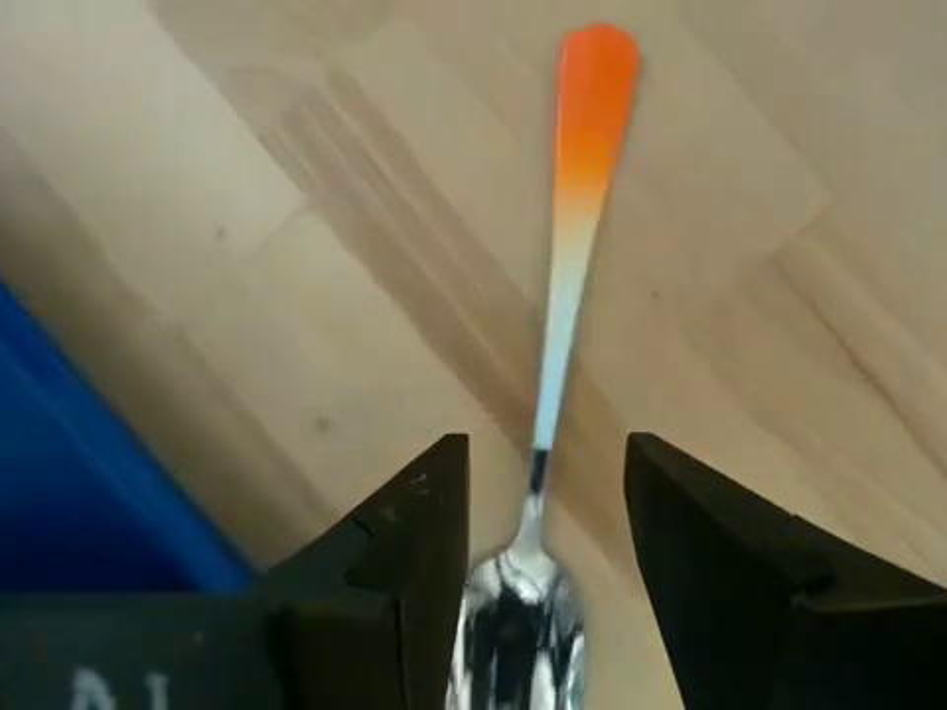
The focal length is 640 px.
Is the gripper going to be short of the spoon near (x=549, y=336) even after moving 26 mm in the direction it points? Yes.
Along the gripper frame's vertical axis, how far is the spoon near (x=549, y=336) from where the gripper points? Up: 11 mm.
